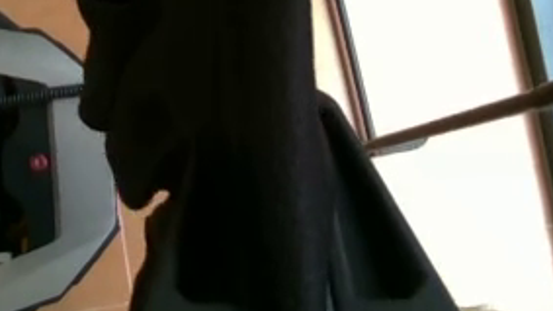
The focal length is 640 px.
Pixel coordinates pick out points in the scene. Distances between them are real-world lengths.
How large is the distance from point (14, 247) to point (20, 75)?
0.299 m

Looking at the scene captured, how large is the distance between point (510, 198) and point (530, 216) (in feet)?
0.189

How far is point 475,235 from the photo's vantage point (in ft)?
4.559

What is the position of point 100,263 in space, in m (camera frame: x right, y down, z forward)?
(-0.360, 0.221, 1.267)

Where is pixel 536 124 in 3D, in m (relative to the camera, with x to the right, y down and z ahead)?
(0.569, -0.069, 1.429)

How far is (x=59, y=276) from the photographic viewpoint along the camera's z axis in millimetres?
1050

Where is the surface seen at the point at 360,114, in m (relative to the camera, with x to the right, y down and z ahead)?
(0.178, -0.087, 1.369)

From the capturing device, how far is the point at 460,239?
1384 mm

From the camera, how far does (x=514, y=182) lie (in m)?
1.406

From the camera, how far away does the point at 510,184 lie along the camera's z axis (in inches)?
55.30

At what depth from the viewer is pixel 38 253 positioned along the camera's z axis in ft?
3.426

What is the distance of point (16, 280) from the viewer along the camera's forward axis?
3.390 ft

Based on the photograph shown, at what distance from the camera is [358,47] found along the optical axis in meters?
1.366

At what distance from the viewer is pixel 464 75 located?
1.400 m
